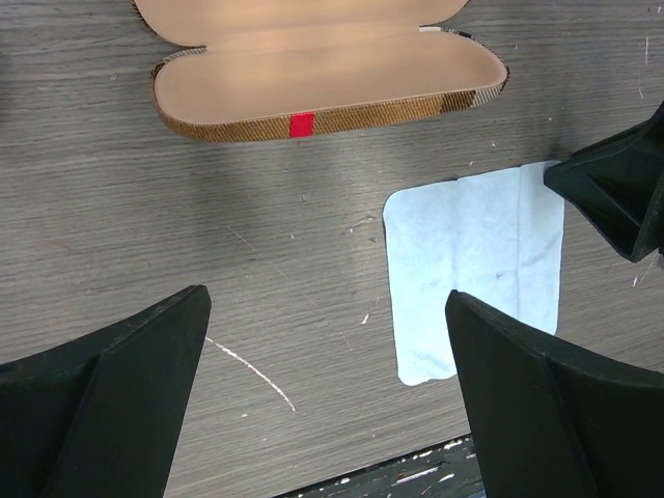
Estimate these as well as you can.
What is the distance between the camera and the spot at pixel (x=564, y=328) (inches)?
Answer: 12.3 inches
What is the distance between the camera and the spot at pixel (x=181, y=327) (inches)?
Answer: 4.8 inches
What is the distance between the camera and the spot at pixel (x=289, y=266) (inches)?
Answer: 9.0 inches
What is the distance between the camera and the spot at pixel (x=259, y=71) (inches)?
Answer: 7.4 inches
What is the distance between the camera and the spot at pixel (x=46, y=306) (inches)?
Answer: 7.7 inches
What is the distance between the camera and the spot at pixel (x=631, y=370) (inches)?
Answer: 3.0 inches
